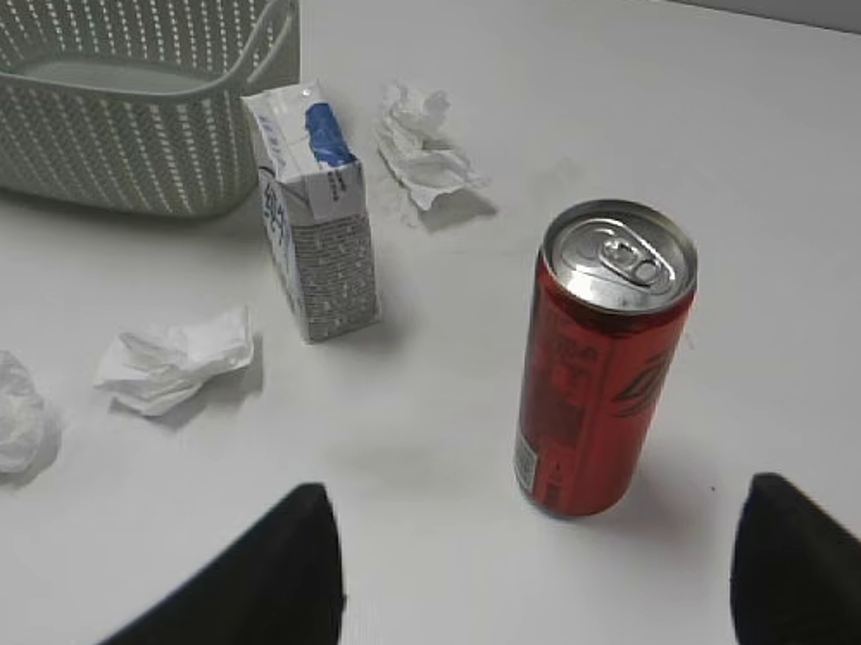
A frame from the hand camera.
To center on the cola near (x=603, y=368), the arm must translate right.
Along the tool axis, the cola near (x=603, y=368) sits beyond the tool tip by 15.9 cm.
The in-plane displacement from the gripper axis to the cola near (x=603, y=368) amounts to 2.3 cm right and 4.3 cm down.
